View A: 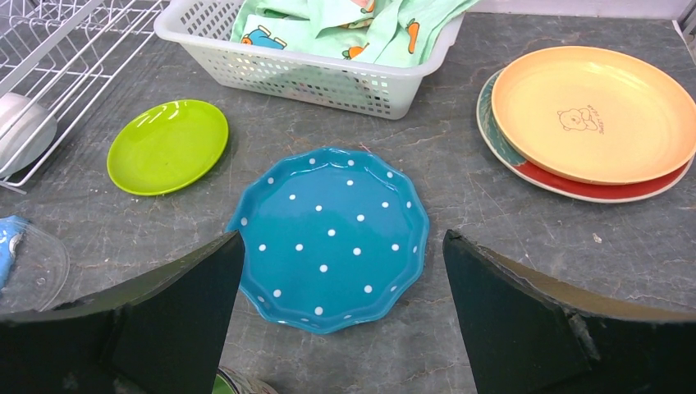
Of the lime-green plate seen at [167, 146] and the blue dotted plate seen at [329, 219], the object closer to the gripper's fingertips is the blue dotted plate.
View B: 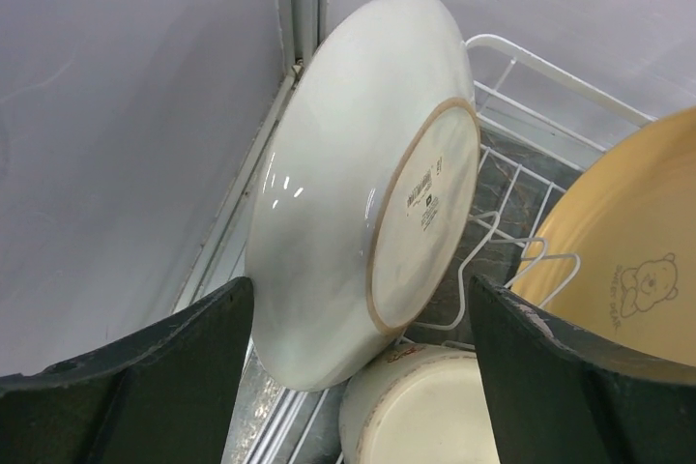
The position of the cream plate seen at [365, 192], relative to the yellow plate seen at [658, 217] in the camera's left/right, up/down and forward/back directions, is 7in left, 0in up and 3in back.
